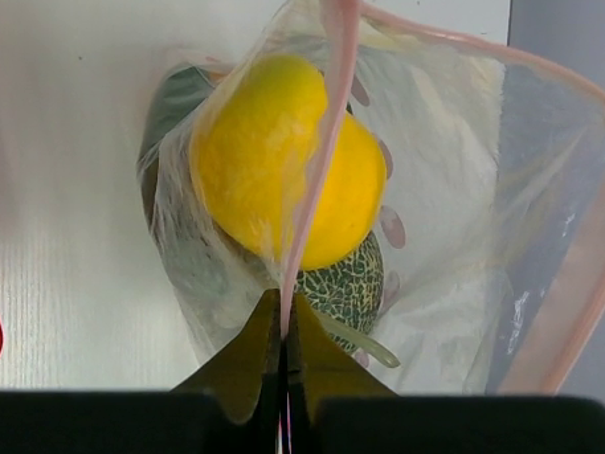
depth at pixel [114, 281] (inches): 14.4
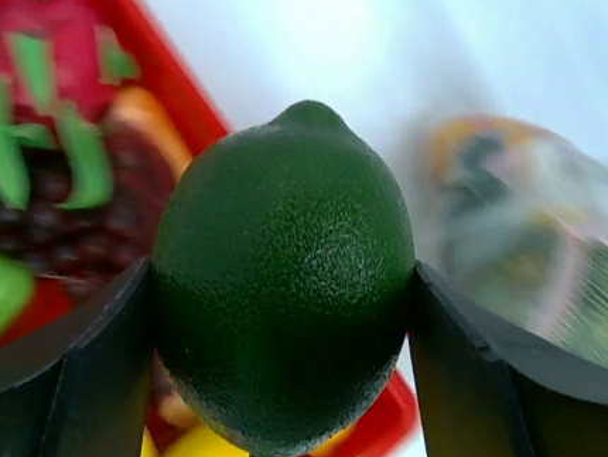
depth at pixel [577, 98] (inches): 22.0
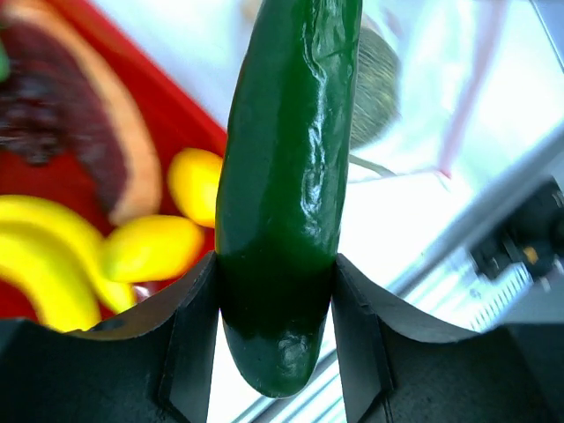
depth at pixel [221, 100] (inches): 16.1
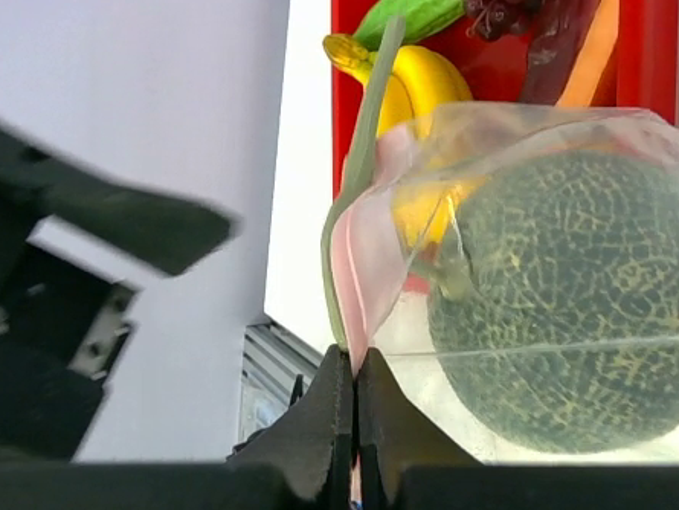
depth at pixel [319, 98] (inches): 27.9
